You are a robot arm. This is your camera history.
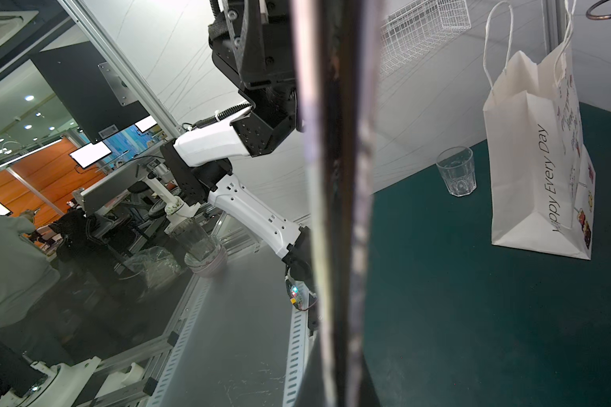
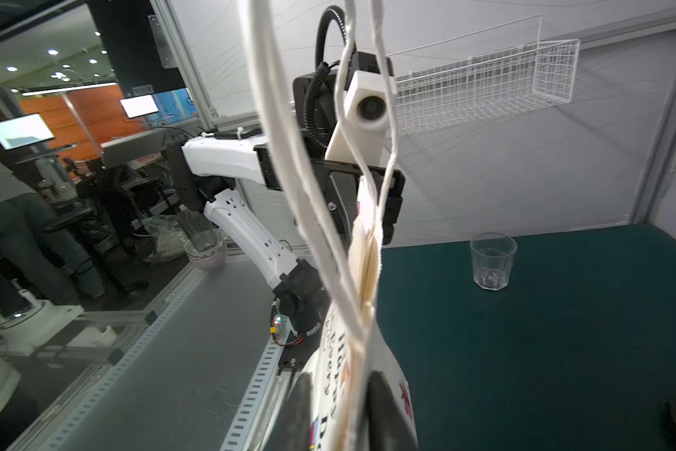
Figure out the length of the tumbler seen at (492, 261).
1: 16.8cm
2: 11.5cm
2

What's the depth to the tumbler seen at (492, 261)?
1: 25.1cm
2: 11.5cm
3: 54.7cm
3

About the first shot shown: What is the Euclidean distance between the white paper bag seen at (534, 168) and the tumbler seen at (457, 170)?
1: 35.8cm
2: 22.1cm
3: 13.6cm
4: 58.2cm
2

